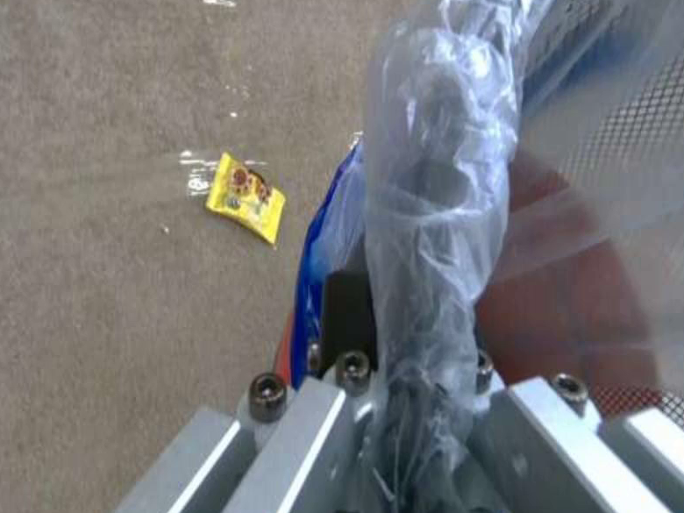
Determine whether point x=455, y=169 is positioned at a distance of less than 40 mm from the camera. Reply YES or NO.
NO

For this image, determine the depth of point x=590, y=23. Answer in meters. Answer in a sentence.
Point x=590, y=23 has a depth from the camera of 0.157 m.

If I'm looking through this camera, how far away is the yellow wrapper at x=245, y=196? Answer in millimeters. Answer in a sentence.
In this image, the depth of the yellow wrapper at x=245, y=196 is roughly 490 mm.

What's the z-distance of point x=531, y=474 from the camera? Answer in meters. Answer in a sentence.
Point x=531, y=474 sits 0.076 m from the camera.

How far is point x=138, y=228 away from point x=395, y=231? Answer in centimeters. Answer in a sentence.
Measured in 3D, the distance from point x=138, y=228 to point x=395, y=231 is 40.5 cm.

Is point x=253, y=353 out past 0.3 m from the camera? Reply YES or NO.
YES

